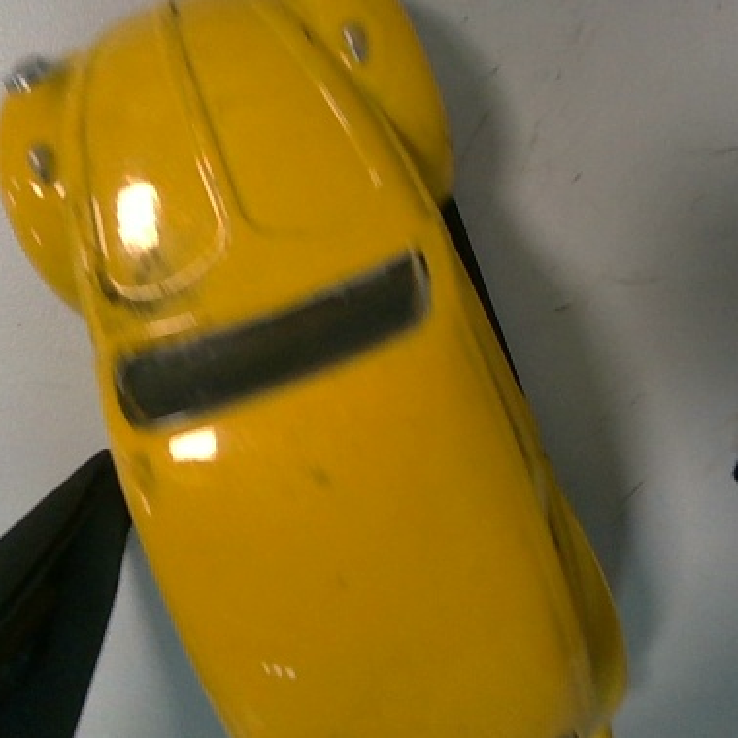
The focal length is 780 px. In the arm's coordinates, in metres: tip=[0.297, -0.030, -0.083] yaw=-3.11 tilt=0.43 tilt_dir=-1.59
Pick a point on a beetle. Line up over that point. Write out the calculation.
Beetle: at (296, 397)
Going straight down, the gripper lands at: (397, 462)
Gap right in the picture ~ -0.013 m
Gap up in the picture ~ 0.014 m
Picture right, in the arm's axes = (cos(yaw), sin(yaw)) = (cos(-3.11), sin(-3.11)) = (-1.000, -0.032)
Picture up, in the arm's axes = (-sin(yaw), cos(yaw)) = (0.032, -1.000)
Move = gap right * picture right + gap up * picture up = -0.013 * (-1.000, -0.032) + 0.014 * (0.032, -1.000) = (0.013, -0.014) m
Goal = tip + move = (0.297, -0.030) + (0.013, -0.014) = (0.310, -0.044) m
Length of the move = sqrt(0.013**2 + (-0.014)**2) = 0.019 m
Lined up to begin with (within 0.02 m)? 0.019 < 0.02, so yes
